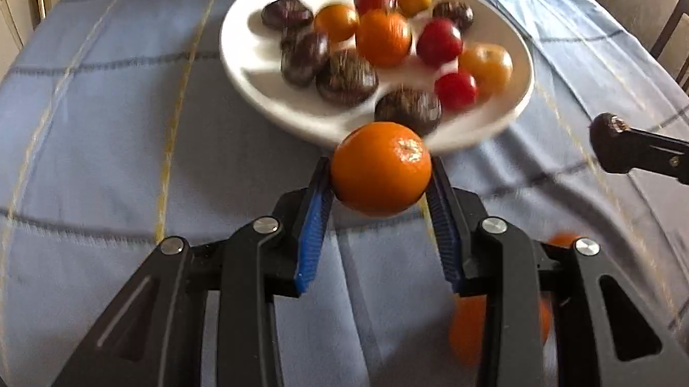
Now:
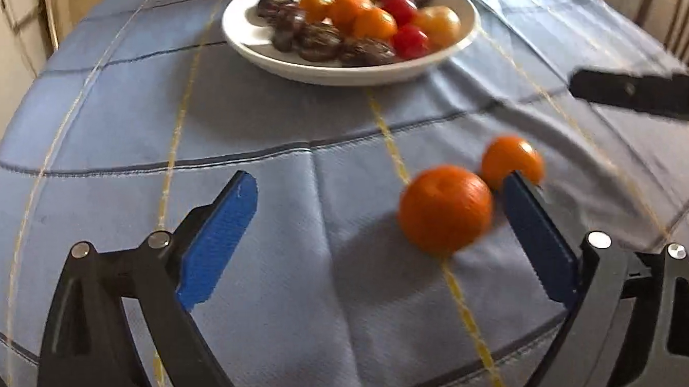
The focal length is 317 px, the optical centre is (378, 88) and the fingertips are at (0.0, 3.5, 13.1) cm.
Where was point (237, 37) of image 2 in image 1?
[236, 60]
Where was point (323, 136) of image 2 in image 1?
[353, 217]
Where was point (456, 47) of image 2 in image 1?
[517, 110]
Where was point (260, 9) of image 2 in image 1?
[266, 15]
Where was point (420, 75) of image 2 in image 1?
[472, 144]
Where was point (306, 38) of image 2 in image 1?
[330, 78]
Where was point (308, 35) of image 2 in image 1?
[333, 73]
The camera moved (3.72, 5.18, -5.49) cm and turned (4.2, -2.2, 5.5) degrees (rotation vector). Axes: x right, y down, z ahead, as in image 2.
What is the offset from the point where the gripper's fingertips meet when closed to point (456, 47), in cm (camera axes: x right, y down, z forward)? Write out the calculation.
Same point in image 1: (517, 110)
Lens distortion: too large to triangulate
Estimated depth: about 24.2 cm
Right of the camera: about 6.1 cm
Down from the camera: about -3.2 cm
Offset = (right, down, depth) - fingertips = (6.1, -3.2, 24.2) - (0.0, 3.5, 13.1) = (6.1, -6.7, 11.1) cm
Would the fingertips close on that exact spot? no
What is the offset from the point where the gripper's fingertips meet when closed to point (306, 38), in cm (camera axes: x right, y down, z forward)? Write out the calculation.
Same point in image 1: (330, 78)
Lens distortion: small
With the camera's turn undone = (330, 78) rotated by (-4.2, 2.2, -5.5) degrees = (343, 105)
Shift in y = 105 - 38 = 67 px
Pixels from centre = 105 - 88 = 17 px
Depth = (focal length * move down - pixels from centre * move ahead) / shift = (317 * 5.18 - 17 * (-5.49)) / 67 = (1642.06 - (-93.33)) / 67 = 1735.39 / 67 = 25.9 cm
Right of the camera: about -6.1 cm
Down from the camera: about -4.2 cm
Offset = (right, down, depth) - fingertips = (-6.1, -4.2, 25.9) - (0.0, 3.5, 13.1) = (-6.1, -7.7, 12.8) cm
Would the fingertips close on that exact spot? no
